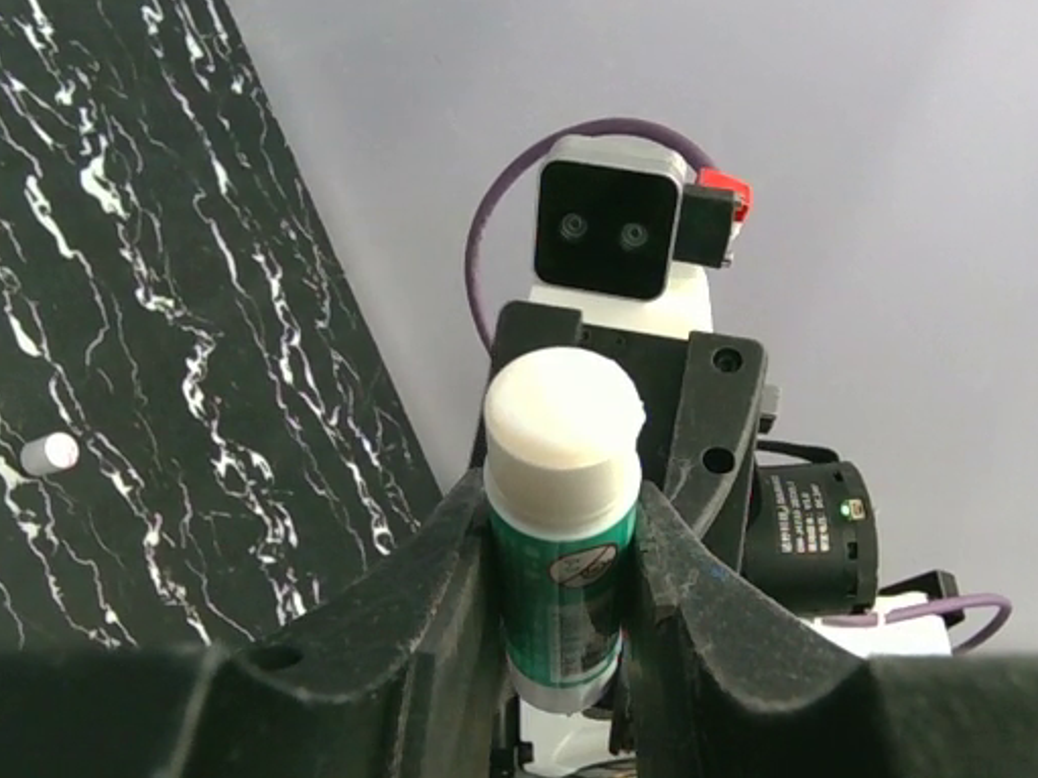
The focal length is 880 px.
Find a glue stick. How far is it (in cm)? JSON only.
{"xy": [563, 411], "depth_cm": 9.4}
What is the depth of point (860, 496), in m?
0.306
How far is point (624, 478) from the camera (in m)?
0.098
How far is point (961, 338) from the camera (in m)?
0.737
